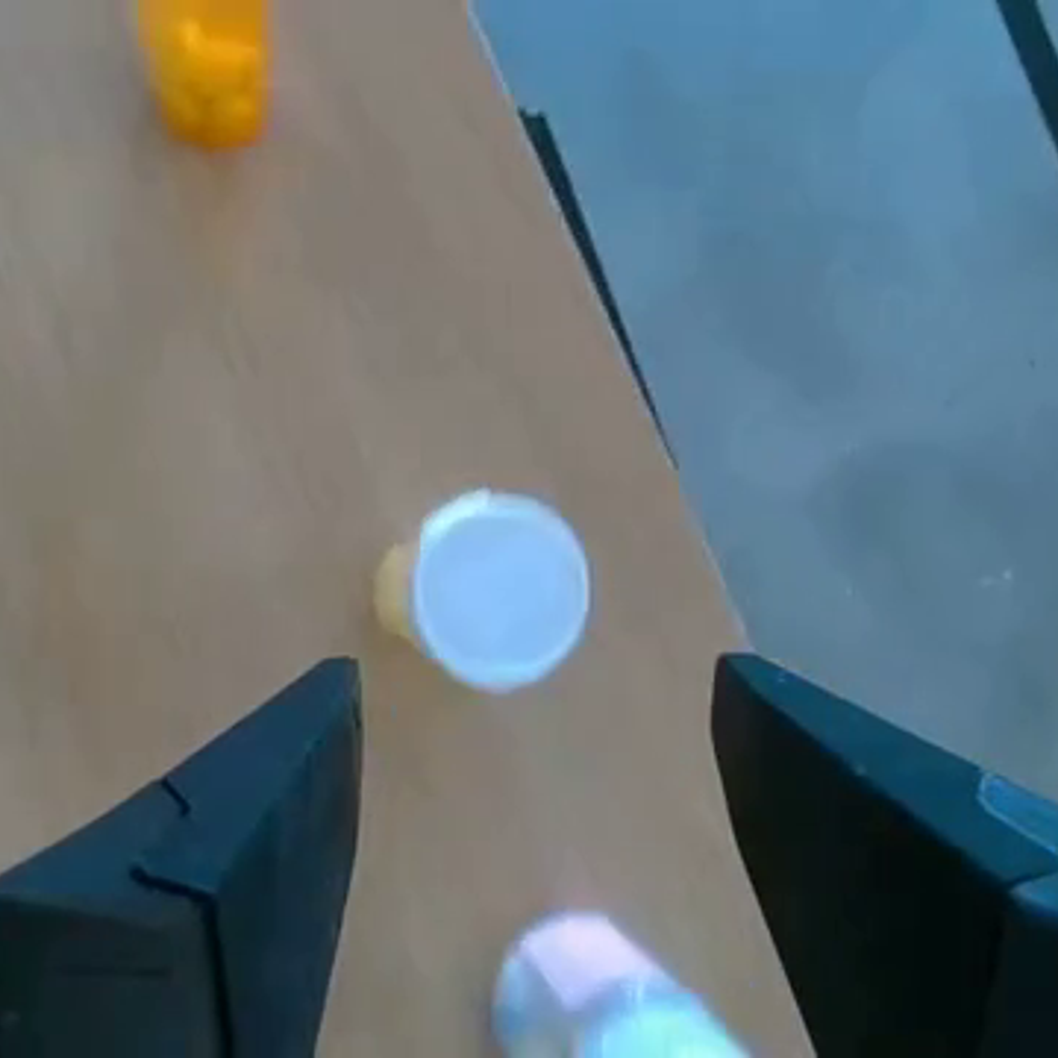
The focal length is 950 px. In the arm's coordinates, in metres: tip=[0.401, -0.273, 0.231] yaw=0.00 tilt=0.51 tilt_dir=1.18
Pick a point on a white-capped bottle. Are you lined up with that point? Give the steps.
White-capped bottle: at (501, 592)
Where the gripper would land: (500, 681)
Error right in the picture ≈ 0.000 m
Error up in the picture ≈ 0.012 m
Picture right, in the arm's axes = (cos(yaw), sin(yaw)) = (cos(0.00), sin(0.00)) = (1.000, 0.000)
Picture up, in the arm's axes = (-sin(yaw), cos(yaw)) = (0.000, 1.000)
Move = error right * picture right + error up * picture up = 0.000 * (1.000, 0.000) + 0.012 * (0.000, 1.000) = (0.000, 0.012) m
Goal = tip + move = (0.401, -0.273) + (0.000, 0.012) = (0.401, -0.261) m
Length of the move = sqrt(0.000^2 + 0.012^2) = 0.012 m
Lined up (within 0.02 m)? 0.012 < 0.02, so yes
